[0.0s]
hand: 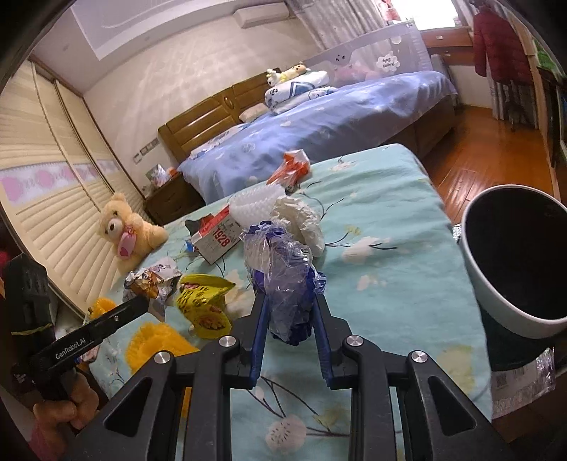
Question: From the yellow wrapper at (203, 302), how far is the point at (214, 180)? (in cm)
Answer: 51.5 cm

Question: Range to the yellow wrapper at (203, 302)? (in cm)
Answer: 18.5 cm

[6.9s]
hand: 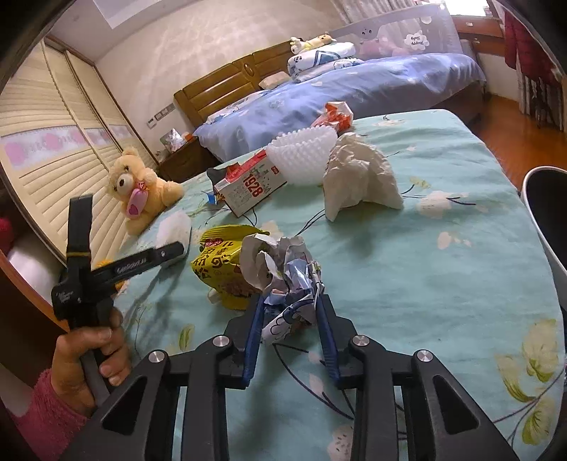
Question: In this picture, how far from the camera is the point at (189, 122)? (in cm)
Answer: 192.3 cm

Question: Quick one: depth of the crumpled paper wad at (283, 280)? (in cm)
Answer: 11.8 cm

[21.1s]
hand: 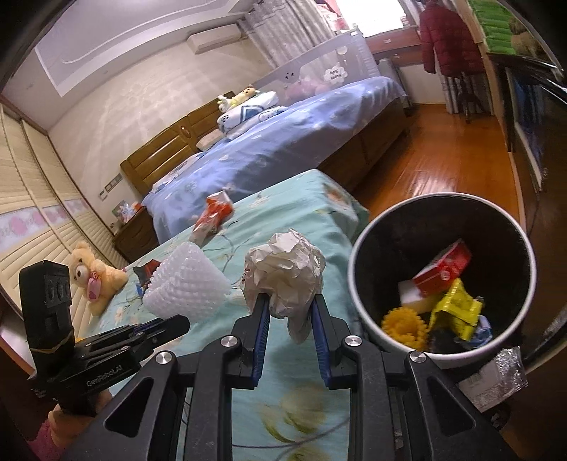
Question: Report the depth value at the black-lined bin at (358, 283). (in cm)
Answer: 20.7 cm

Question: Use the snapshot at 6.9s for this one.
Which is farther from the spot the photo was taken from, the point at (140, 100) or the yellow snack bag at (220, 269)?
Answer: The point at (140, 100)

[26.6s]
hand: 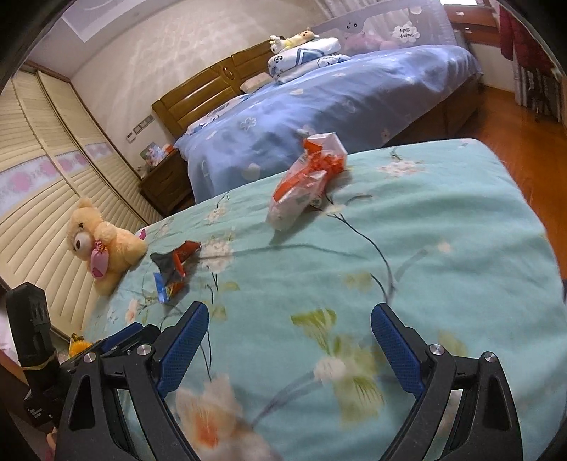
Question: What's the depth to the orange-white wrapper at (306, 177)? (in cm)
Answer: 20.5 cm

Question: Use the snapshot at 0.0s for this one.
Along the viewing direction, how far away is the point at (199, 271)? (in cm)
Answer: 32.2 cm

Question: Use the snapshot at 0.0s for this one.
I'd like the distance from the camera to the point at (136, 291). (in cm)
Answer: 16.6 cm

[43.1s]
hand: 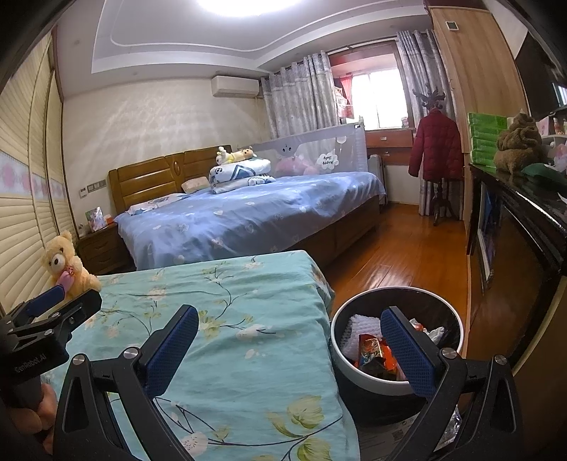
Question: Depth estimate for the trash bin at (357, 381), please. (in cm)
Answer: 21.0 cm

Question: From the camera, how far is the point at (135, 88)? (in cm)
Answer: 165.0 cm

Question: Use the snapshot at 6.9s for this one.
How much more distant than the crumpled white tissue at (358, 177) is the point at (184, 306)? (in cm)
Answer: 5.3 cm

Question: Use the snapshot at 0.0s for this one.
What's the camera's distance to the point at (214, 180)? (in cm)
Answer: 61.4 cm

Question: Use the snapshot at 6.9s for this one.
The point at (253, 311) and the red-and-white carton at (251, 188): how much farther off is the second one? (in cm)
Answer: 16.6 cm

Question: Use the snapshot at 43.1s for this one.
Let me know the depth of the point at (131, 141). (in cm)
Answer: 182.9 cm

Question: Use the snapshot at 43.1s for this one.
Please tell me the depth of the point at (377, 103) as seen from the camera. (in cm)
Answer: 241.9 cm

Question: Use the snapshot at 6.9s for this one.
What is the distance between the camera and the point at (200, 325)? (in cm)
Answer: 17.4 cm

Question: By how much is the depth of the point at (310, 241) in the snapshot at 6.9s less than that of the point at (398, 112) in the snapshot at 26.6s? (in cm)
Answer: 31.2 cm

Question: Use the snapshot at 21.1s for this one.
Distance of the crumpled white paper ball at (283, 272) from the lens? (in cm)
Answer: 11.0 cm

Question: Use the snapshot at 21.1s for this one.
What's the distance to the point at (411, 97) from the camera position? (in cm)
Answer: 170.2 cm

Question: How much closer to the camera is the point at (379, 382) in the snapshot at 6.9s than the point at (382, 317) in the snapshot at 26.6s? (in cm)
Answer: 4.3 cm

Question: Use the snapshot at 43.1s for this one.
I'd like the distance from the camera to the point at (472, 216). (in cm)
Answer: 84.7 cm

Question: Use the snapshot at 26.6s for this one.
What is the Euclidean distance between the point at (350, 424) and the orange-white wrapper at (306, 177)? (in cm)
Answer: 20.3 cm

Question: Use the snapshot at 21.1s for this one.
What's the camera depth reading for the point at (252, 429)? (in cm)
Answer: 11.8 cm

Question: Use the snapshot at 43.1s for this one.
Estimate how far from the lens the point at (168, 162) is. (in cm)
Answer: 221.1 cm

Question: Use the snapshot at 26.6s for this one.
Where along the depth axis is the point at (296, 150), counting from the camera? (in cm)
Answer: 42.1 cm

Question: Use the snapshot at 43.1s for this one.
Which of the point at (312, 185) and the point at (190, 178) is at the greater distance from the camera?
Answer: The point at (190, 178)

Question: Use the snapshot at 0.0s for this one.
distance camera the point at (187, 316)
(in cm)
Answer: 19.4 cm

